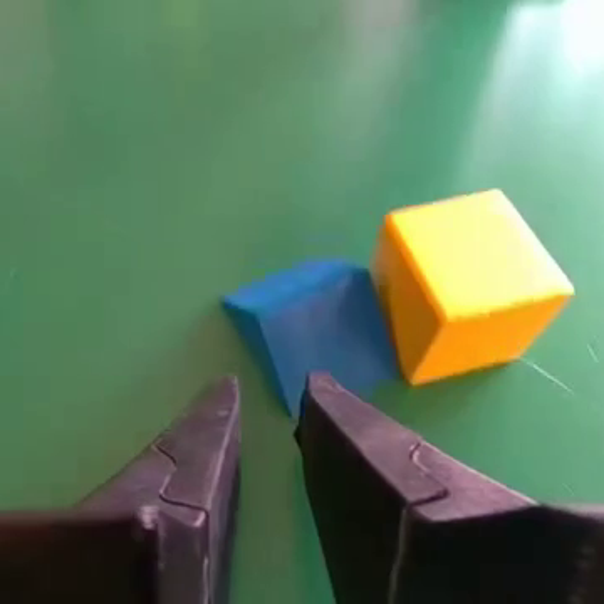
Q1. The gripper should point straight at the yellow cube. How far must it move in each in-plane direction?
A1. 38 millimetres to the right, 21 millimetres up

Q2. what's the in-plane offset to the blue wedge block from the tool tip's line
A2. 9 millimetres to the right, 6 millimetres up

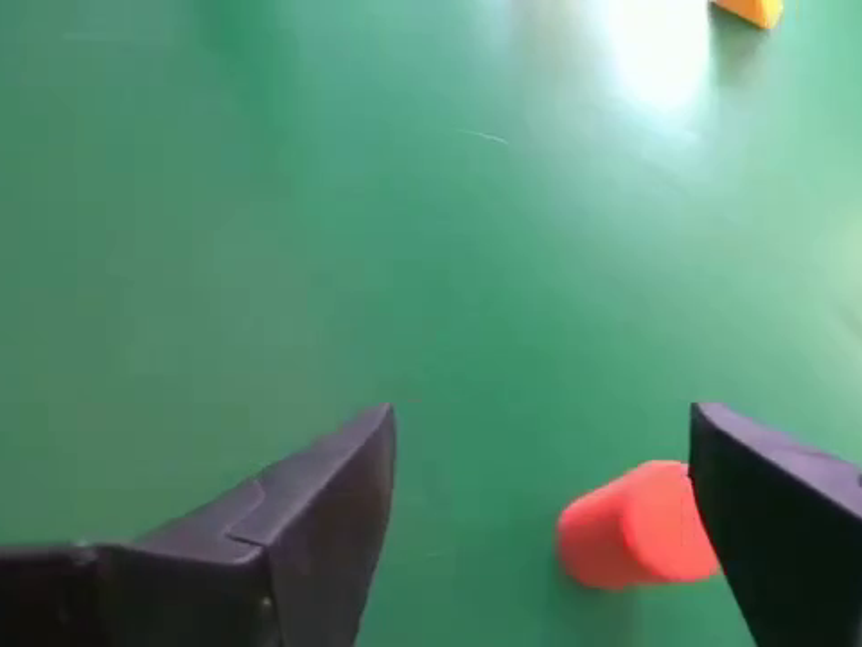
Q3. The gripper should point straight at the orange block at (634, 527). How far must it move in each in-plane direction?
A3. 26 millimetres to the right, 46 millimetres down

